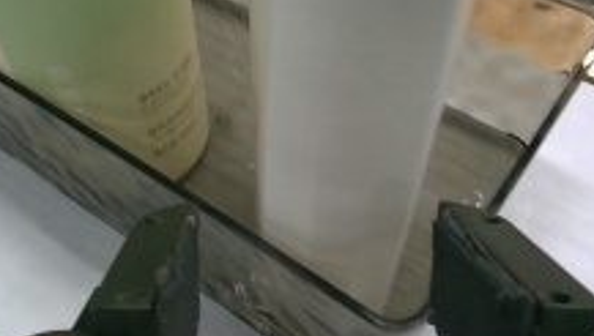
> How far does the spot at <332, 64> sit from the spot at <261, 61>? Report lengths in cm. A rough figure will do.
2
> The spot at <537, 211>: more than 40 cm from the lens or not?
No.
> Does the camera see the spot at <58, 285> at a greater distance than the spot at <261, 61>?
Yes.
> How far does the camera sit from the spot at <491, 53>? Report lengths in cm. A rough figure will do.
27
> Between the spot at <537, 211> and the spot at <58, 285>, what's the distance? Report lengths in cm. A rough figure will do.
21
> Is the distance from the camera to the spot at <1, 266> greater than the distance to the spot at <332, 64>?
Yes.
